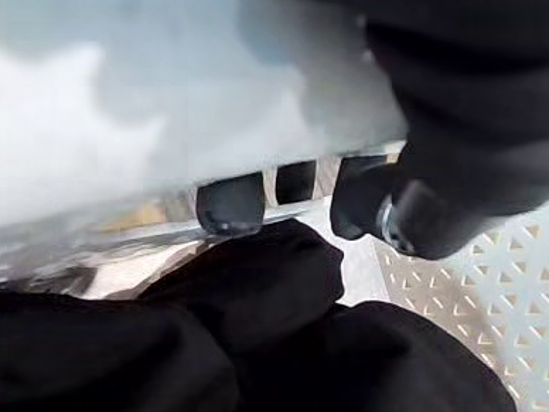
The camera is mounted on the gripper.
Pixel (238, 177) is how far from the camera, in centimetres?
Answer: 8.9
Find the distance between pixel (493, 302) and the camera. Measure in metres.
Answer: 0.254
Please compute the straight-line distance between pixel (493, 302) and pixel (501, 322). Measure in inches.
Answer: 0.5
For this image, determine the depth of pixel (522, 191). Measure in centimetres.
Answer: 6.3
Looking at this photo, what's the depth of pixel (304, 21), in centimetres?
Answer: 6.3
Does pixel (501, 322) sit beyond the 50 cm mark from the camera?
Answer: No.
